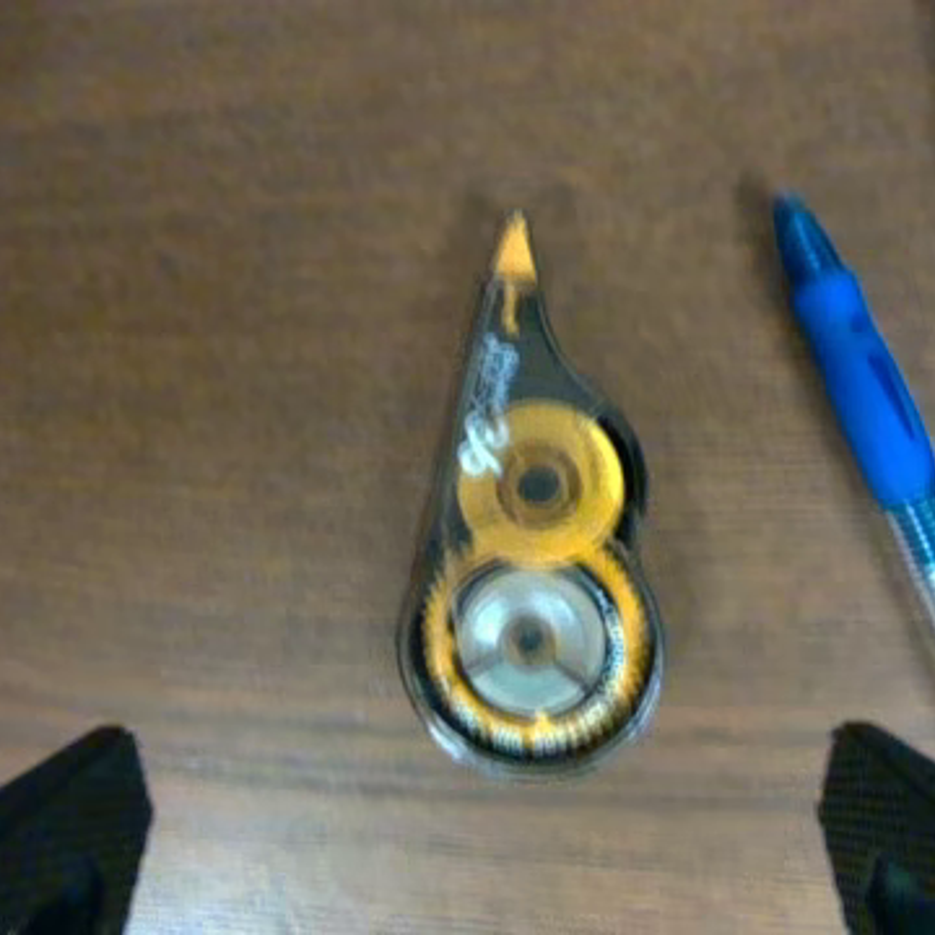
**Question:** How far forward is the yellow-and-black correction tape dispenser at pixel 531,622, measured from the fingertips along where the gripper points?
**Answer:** Roughly 0.052 meters

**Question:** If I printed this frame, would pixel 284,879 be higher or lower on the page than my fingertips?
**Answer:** Lower

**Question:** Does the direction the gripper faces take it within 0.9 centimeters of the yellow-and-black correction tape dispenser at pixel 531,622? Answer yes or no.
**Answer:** No

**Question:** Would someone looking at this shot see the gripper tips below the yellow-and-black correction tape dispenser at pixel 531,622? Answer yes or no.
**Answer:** Yes

